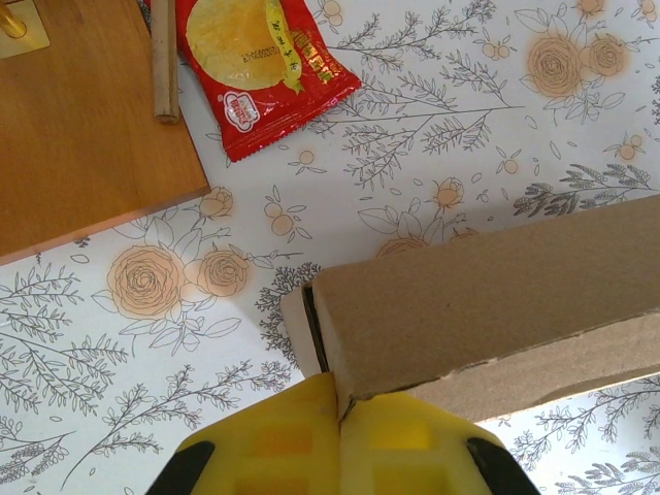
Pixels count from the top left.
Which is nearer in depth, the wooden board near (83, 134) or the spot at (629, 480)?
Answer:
The wooden board near (83, 134)
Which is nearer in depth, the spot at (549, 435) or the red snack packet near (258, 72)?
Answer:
The red snack packet near (258, 72)
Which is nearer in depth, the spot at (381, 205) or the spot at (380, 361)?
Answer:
The spot at (380, 361)
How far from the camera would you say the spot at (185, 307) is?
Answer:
22.2 cm
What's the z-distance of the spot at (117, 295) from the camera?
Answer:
21.6 cm
